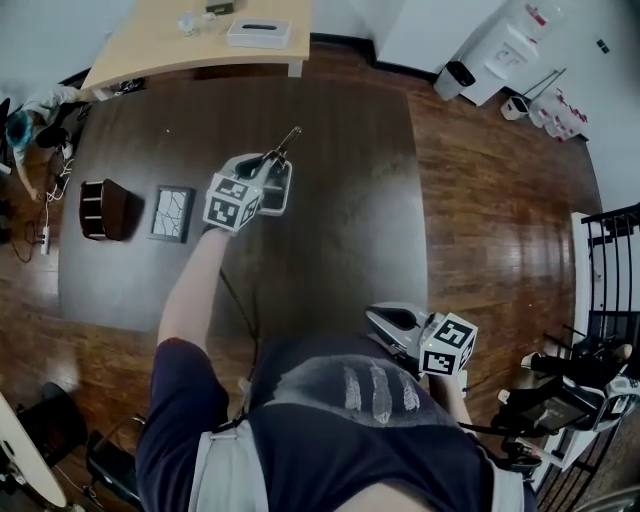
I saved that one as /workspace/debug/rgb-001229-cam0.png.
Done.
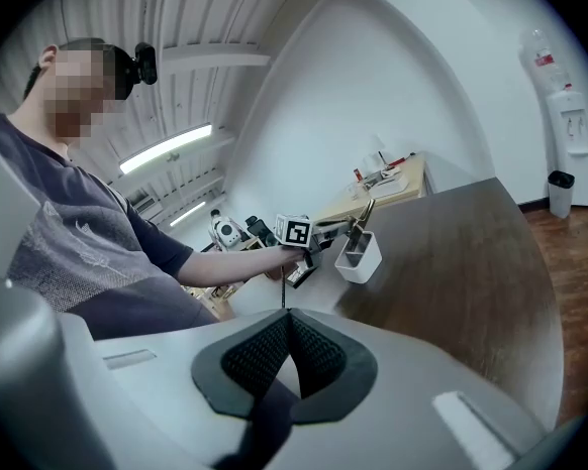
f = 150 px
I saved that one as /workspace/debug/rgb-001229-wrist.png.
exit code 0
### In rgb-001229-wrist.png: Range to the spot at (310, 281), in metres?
0.55 m

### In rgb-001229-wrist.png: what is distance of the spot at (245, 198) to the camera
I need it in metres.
3.86 m

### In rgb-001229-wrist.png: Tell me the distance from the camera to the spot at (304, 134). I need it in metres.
1.82 m

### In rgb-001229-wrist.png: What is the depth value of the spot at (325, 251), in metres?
0.69 m

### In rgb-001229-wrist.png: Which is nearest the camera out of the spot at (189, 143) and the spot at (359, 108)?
the spot at (359, 108)

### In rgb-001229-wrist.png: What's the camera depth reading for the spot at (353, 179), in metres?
1.81 m

